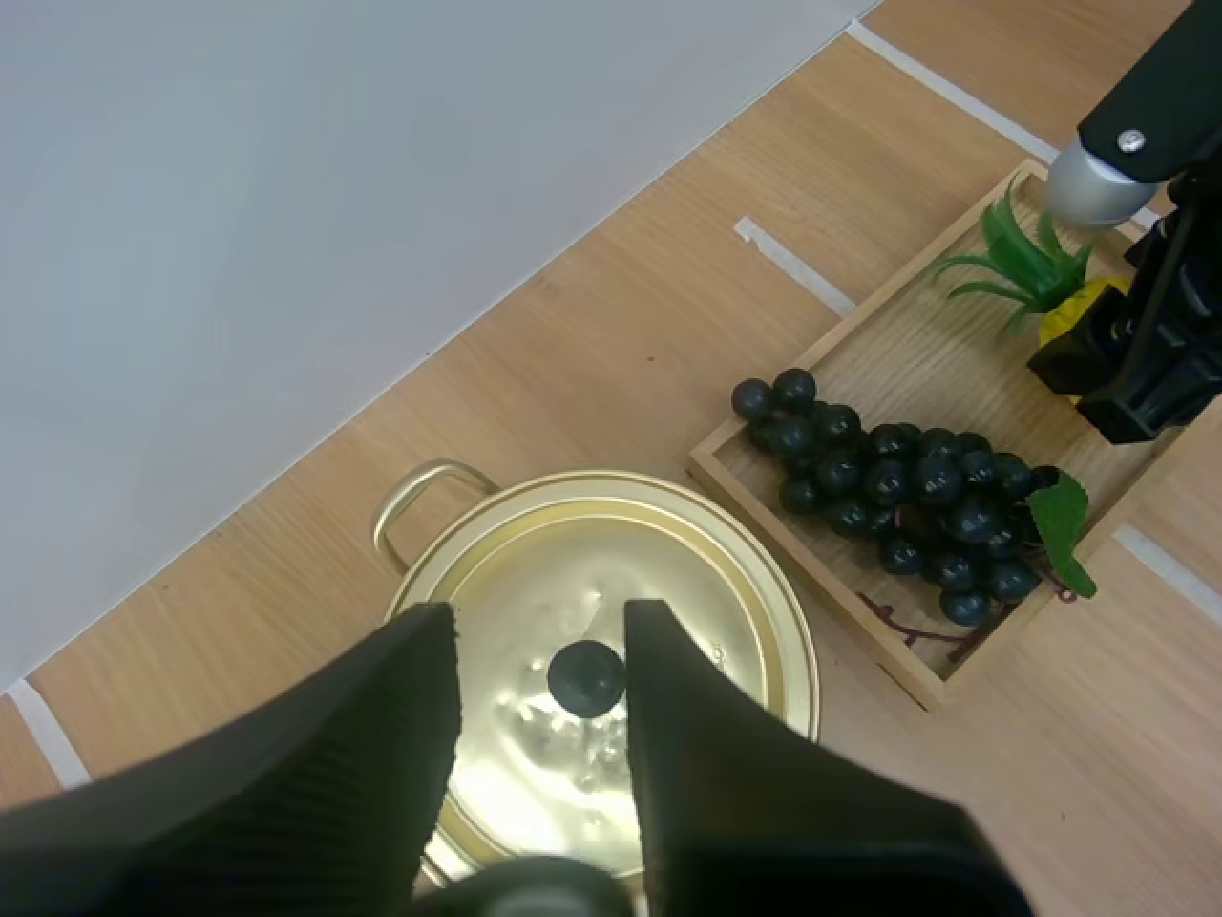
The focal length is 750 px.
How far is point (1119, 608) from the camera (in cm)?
34.8
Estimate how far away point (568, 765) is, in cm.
27.1
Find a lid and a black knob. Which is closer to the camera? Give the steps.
Lid: pixel (537, 572), depth ≈ 30.1 cm
Black knob: pixel (587, 669), depth ≈ 25.8 cm
Comparison: 25.8 < 30.1
Closer to the camera: black knob
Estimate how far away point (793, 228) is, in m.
0.435
